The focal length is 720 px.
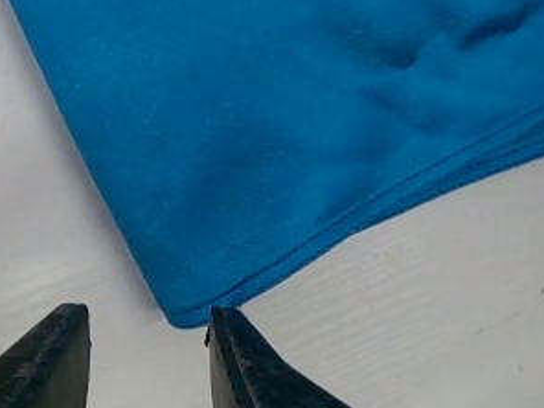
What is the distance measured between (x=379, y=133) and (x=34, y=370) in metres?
0.154

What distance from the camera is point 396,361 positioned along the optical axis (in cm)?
27.2

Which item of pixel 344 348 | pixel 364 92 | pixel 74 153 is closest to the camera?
pixel 74 153

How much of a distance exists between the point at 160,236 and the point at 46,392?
0.104 meters

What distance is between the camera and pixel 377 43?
9.34 inches

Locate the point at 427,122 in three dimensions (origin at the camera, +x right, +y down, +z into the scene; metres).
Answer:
(0.051, -0.027, 0.250)

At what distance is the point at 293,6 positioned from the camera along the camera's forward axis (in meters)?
0.224

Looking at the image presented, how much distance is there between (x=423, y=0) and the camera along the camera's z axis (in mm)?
240

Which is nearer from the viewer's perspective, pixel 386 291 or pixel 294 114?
pixel 294 114

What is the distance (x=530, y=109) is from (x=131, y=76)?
14.0 cm

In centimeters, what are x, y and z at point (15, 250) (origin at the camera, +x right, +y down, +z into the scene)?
(-7.8, 1.4, 21.1)

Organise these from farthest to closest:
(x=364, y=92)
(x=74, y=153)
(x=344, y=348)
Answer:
(x=344, y=348) → (x=364, y=92) → (x=74, y=153)

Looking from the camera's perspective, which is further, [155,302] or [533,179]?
[533,179]

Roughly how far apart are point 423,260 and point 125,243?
0.358 ft

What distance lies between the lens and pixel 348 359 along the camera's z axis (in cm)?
26.4

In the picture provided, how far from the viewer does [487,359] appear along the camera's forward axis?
28.8cm

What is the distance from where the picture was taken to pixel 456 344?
28.1cm

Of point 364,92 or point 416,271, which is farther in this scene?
point 416,271

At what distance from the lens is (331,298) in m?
0.256

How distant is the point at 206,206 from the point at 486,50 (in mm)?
108

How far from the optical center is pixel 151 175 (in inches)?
8.57

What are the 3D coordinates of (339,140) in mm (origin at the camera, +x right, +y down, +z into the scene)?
(21, -20, 239)

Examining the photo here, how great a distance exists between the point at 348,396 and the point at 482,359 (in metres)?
0.207
